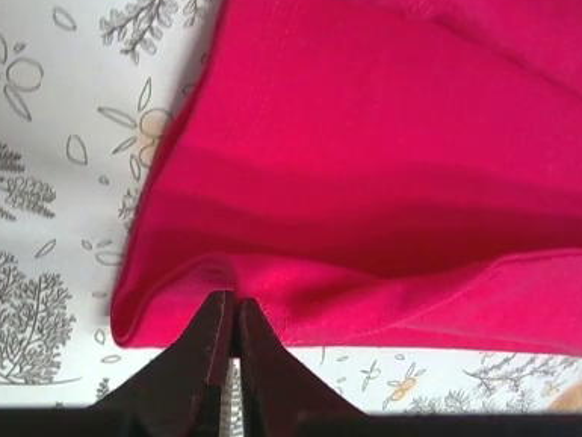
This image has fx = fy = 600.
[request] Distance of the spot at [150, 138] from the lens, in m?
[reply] About 0.162 meters
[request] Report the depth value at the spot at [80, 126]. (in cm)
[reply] About 15.0 centimeters
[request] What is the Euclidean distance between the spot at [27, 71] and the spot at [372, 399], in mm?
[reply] About 233 millimeters
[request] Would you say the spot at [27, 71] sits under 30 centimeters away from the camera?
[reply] Yep
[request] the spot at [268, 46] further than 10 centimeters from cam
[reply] Yep
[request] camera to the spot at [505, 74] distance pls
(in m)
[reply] About 0.212 meters
